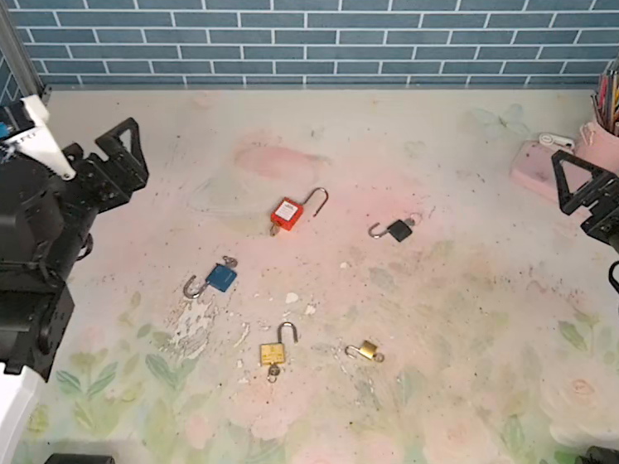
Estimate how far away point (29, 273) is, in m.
0.514
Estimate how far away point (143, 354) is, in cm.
89.0
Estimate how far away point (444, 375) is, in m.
0.876
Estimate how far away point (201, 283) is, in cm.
95.9
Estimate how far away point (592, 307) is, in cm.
94.8
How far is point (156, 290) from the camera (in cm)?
94.8
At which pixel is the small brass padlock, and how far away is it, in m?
(369, 350), 0.891 m
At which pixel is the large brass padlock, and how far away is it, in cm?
(270, 353), 88.6 cm
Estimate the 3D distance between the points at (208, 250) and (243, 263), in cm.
6.4
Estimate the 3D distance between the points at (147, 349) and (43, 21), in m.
0.643
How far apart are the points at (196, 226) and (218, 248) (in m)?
0.054
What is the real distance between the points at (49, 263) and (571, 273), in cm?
80.2
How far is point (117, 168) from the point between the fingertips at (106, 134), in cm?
9.2
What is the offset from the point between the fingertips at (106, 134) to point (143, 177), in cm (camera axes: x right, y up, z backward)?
6.1, -4.6, 6.9
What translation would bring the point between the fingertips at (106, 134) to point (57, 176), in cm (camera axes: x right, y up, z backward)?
-1.9, -4.4, 9.2
